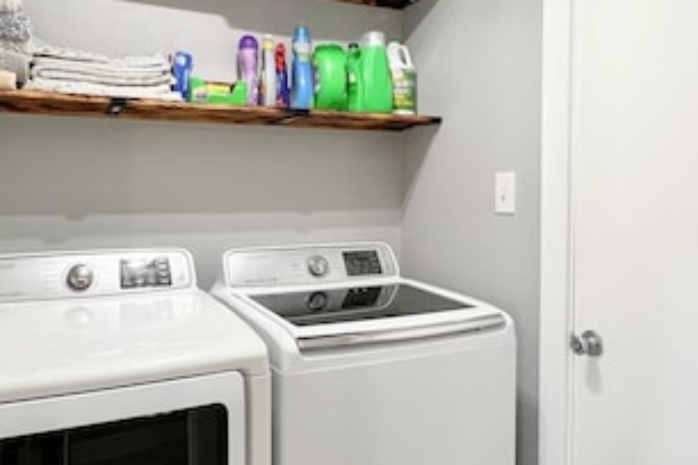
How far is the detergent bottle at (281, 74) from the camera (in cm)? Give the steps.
Edge pixels: (280, 41), (283, 107)
Actual size ≈ 22.6 cm
Size in the image = √((283 − 280)² + (107 − 41)²) = 66 px
Focal length ≈ 570 px
Depth = focal length × actual size ÷ size in the image = 570 × 22.6 ÷ 66 = 195.2 cm
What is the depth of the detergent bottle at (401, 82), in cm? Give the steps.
Edge pixels: (398, 41), (406, 114)
Actual size ≈ 27.0 cm
Size in the image = √((406 − 398)² + (114 − 41)²) = 73 px
Depth = focal length × actual size ÷ size in the image = 570 × 27.0 ÷ 73 = 210.8 cm
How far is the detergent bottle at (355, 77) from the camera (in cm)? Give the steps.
Edge pixels: (352, 42), (354, 111)
Actual size ≈ 24.6 cm
Size in the image = √((354 − 352)² + (111 − 42)²) = 69 px
Depth = focal length × actual size ÷ size in the image = 570 × 24.6 ÷ 69 = 203.2 cm
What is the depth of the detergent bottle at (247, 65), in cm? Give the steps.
Edge pixels: (247, 33), (247, 105)
Actual size ≈ 24.3 cm
Size in the image = 105 − 33 = 72 px
Depth = focal length × actual size ÷ size in the image = 570 × 24.3 ÷ 72 = 192.4 cm
